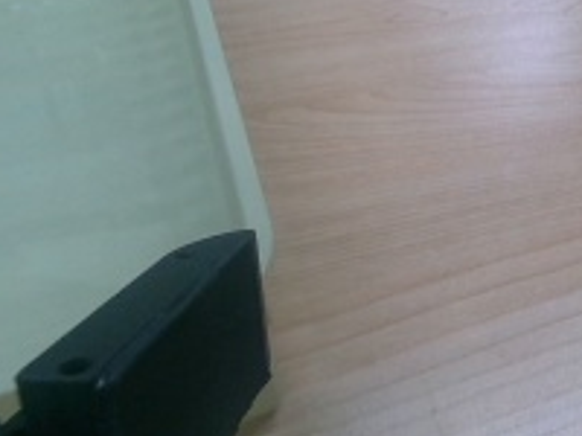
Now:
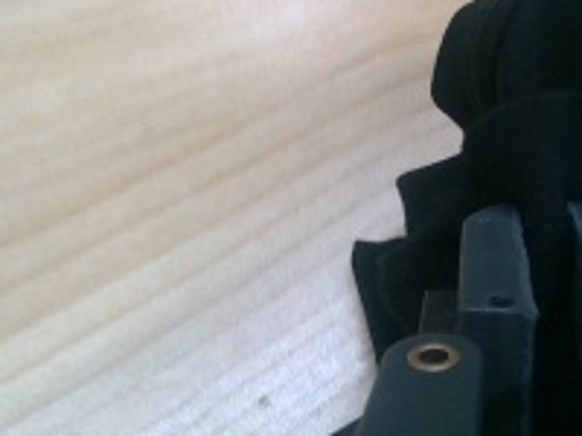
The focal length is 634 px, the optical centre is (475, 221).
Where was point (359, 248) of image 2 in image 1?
out of view
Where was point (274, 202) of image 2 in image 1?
out of view
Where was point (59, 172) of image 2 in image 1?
[578, 208]
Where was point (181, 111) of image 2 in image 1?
out of view
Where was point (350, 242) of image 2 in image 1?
out of view
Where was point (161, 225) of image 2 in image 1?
out of view
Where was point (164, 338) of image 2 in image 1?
out of view
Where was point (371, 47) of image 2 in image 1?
out of view
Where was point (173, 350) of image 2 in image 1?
out of view
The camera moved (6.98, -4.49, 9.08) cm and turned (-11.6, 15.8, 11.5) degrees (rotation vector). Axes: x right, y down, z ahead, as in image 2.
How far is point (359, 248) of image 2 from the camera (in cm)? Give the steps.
Match in image 1: out of view, so can't triangulate
Estimated depth ~ 16.5 cm
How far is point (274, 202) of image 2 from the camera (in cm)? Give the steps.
Match in image 1: out of view, so can't triangulate
Estimated depth ~ 16.8 cm
